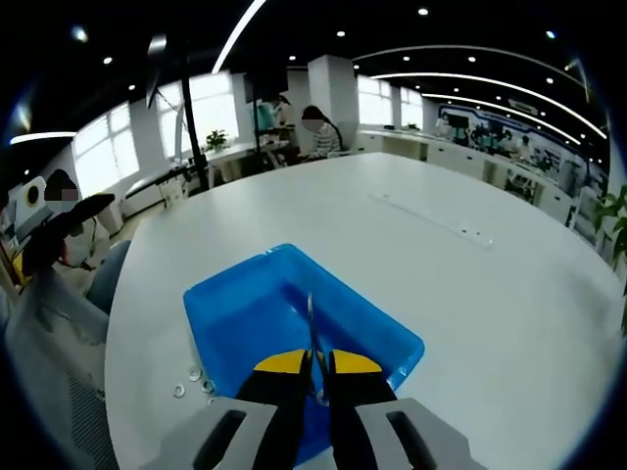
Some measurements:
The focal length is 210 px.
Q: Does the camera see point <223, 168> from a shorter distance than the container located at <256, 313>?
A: No.
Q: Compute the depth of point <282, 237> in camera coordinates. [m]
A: 0.328 m.
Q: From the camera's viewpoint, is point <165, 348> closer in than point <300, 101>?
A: Yes.
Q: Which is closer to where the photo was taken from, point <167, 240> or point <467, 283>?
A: Point <467, 283>.
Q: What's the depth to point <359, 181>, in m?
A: 0.552 m.
